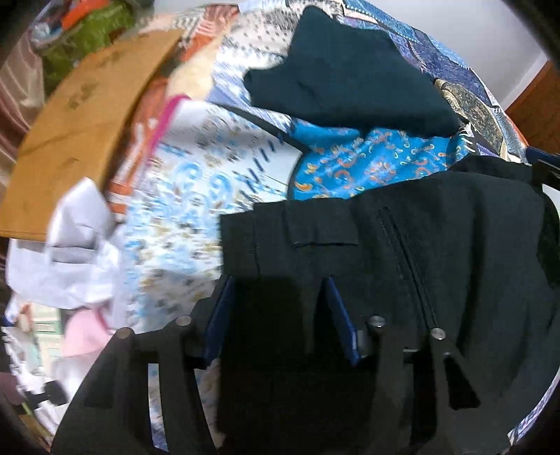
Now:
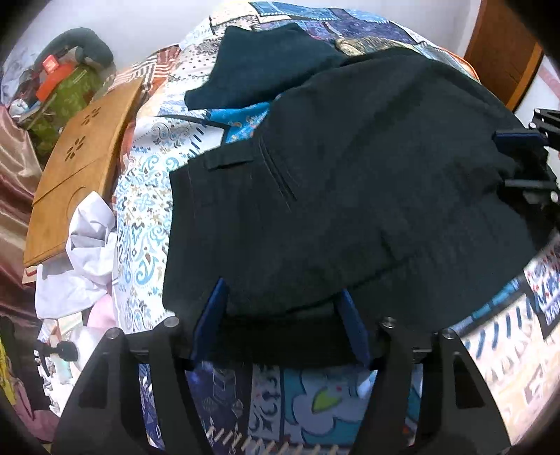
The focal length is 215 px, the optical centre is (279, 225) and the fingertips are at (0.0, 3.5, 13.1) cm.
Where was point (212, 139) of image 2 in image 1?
[282, 162]
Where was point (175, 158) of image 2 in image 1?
[226, 178]
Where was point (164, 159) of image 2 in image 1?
[209, 175]
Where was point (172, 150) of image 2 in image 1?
[224, 164]
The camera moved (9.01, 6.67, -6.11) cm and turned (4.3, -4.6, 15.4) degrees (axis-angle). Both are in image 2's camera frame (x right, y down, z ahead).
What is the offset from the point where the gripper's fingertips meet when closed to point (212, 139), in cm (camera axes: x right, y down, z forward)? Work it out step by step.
In image 1: (282, 162)
Lens distortion: too large to triangulate
Depth by eye ~ 24.9 cm
Right of the camera ~ -8.6 cm
Down from the camera ~ -10.9 cm
Offset = (right, down, depth) - fingertips = (-8.6, -10.9, 24.9) - (0.0, 3.5, 13.1) = (-8.6, -14.4, 11.8) cm
Between the fingers? no
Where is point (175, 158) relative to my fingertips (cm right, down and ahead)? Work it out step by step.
In image 1: (226, 178)
Lens distortion: too large to triangulate
Depth by eye ~ 22.7 cm
Right of the camera ~ -12.5 cm
Down from the camera ~ -8.1 cm
Offset = (right, down, depth) - fingertips = (-12.5, -8.1, 22.7) - (0.0, 3.5, 13.1) = (-12.5, -11.6, 9.6) cm
Between the fingers? no
